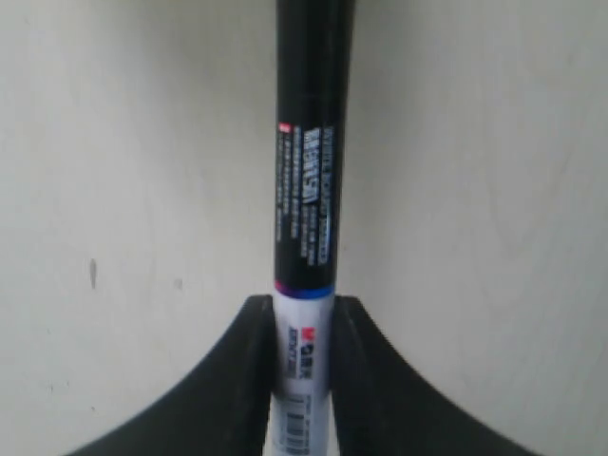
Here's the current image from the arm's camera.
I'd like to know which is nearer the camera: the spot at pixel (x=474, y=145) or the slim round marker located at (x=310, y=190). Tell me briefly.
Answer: I'd say the slim round marker located at (x=310, y=190).
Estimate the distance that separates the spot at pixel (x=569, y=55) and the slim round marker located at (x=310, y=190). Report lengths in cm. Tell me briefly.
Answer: That's roughly 8.0 cm.
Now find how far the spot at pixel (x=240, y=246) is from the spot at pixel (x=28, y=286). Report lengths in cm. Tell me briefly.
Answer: Estimated: 8.7 cm.
